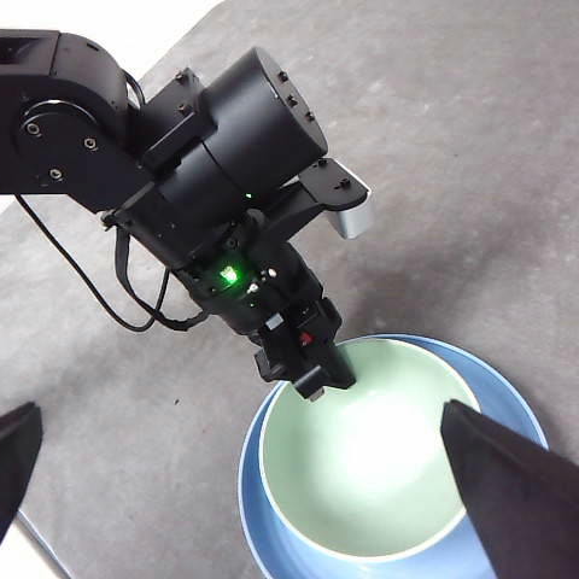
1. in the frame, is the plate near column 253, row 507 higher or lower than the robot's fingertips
Lower
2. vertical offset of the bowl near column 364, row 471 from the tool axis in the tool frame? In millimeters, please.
180 mm down
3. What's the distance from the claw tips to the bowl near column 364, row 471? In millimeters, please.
About 280 mm
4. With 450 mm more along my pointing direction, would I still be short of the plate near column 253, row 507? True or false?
False
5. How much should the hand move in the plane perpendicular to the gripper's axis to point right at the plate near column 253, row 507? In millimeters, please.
8 mm right and 205 mm down
